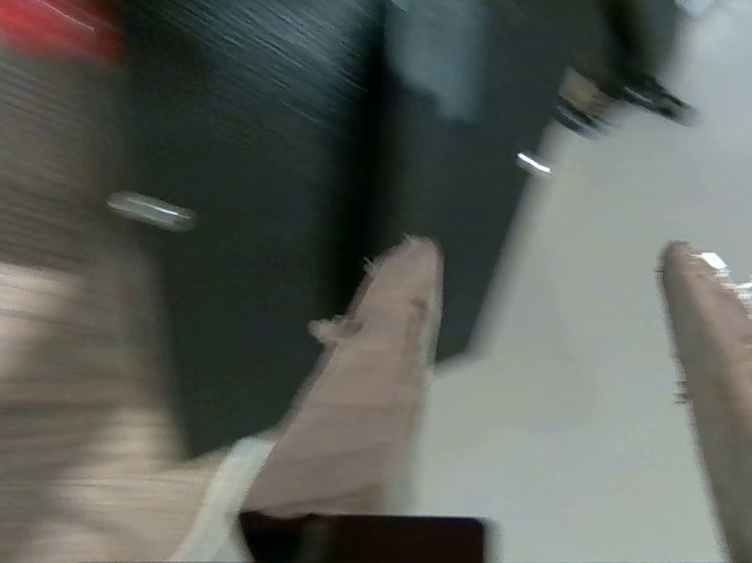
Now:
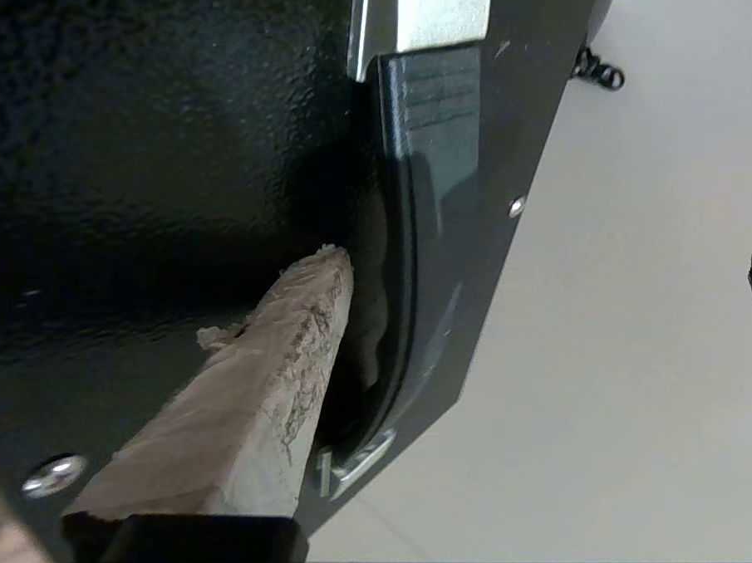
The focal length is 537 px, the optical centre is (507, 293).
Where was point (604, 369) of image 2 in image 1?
[631, 373]
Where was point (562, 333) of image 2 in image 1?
[599, 333]
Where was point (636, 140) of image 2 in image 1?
[694, 166]
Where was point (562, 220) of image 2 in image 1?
[615, 231]
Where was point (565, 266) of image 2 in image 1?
[611, 273]
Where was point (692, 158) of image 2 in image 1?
[742, 185]
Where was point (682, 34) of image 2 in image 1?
[751, 76]
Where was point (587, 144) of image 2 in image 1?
[650, 166]
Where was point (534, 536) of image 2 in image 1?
[540, 520]
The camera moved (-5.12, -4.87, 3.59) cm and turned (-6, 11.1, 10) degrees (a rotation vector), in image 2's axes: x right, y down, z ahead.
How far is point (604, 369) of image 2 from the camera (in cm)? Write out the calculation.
Match in image 1: (631, 373)
Lens distortion: small
Corrected for the turn = (631, 373) rotated by (6, -11.1, -10) degrees = (531, 302)
Shift in x = 531 - 604 = -73 px
Pixels from centre = 531 - 507 = 24 px
Depth = (focal length * move right - pixels from centre * move ahead) / shift = (537 * (-5.12) - 24 * 3.59) / (-73) = (-2749.44 - 86.16) / (-73) = -2835.6 / (-73) = 38.8 cm
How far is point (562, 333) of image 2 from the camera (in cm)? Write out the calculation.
Match in image 1: (599, 333)
Lens distortion: small
Corrected for the turn = (599, 333) rotated by (6, -11.1, -10) degrees = (495, 269)
Shift in x = 495 - 562 = -67 px
Pixels from centre = 495 - 507 = -12 px
Depth = (focal length * move right - pixels from centre * move ahead) / shift = (537 * (-5.12) - (-12) * 3.59) / (-67) = (-2749.44 - (-43.08)) / (-67) = -2706.36 / (-67) = 40.4 cm
